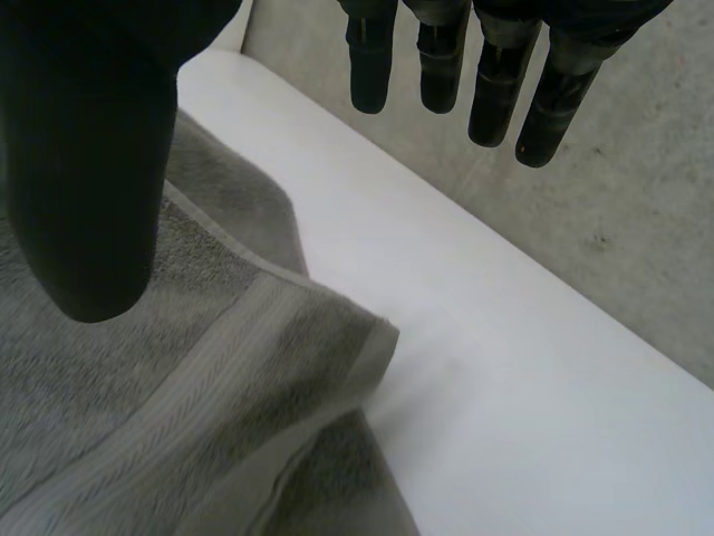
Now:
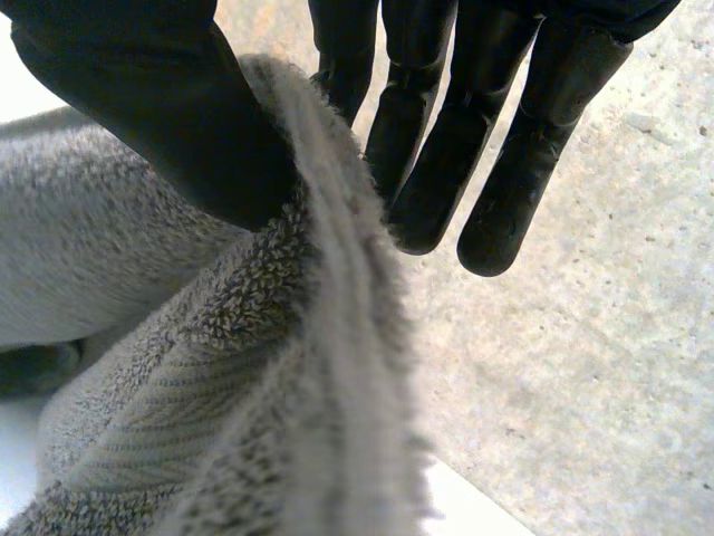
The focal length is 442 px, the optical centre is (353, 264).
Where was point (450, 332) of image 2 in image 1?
[692, 196]
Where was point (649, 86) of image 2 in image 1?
out of view
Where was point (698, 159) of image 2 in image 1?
out of view
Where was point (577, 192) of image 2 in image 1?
out of view
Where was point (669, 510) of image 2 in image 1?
out of view
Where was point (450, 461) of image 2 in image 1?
[677, 356]
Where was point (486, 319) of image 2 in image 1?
out of view
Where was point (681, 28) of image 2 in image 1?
out of view
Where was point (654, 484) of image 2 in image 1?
out of view
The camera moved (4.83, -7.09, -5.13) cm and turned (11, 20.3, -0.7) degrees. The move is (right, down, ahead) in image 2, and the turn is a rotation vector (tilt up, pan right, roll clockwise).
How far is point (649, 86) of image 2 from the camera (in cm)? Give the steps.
Match in image 1: out of view, so can't triangulate
Depth: about 58.8 cm
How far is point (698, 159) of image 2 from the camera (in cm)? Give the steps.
Match in image 1: out of view, so can't triangulate
Depth: about 57.4 cm
